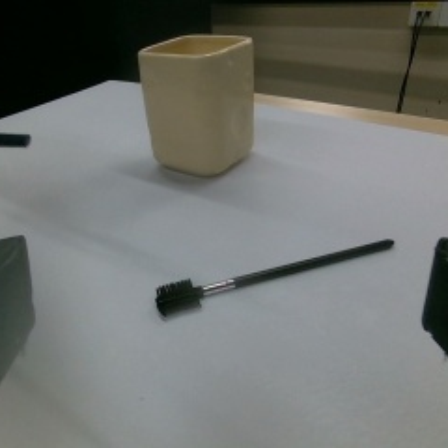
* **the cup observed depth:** 32.6 cm.
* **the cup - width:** 9.8 cm.
